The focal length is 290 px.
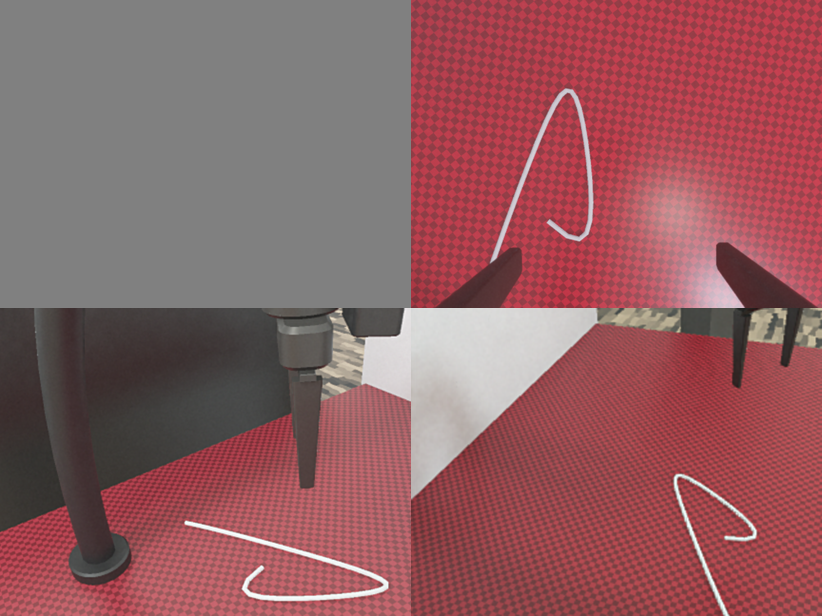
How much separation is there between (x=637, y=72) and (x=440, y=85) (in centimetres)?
23.8

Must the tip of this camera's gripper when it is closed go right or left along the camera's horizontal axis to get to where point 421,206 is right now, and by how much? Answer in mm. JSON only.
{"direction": "left", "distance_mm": 238}

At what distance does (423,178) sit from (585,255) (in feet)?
0.71

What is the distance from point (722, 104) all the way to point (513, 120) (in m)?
0.26

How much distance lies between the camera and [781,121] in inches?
14.21

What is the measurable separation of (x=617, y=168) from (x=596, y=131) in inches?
2.06

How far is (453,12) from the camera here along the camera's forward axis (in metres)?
0.34

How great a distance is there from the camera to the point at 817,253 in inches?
14.56

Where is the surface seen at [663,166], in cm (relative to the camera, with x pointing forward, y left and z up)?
(35.9, -5.9, -1.6)

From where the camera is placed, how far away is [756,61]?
357 millimetres

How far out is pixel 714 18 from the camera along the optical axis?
0.35m

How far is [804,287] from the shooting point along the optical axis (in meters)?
0.37

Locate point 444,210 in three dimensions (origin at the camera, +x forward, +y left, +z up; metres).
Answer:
(0.352, 0.210, -0.069)

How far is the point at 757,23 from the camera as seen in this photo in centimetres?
35.5

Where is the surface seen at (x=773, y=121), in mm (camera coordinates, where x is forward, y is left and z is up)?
(361, -196, 40)

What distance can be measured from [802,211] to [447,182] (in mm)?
444

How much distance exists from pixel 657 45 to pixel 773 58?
5.69 inches

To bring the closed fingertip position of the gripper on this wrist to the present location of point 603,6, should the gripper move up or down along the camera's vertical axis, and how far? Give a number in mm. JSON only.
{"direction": "up", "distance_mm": 222}

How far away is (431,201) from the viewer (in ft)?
1.15

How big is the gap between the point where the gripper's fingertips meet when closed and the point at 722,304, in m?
0.32

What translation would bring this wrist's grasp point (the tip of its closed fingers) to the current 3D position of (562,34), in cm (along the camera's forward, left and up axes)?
(22.5, 6.6, 18.8)

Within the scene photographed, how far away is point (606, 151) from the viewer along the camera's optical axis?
356 mm
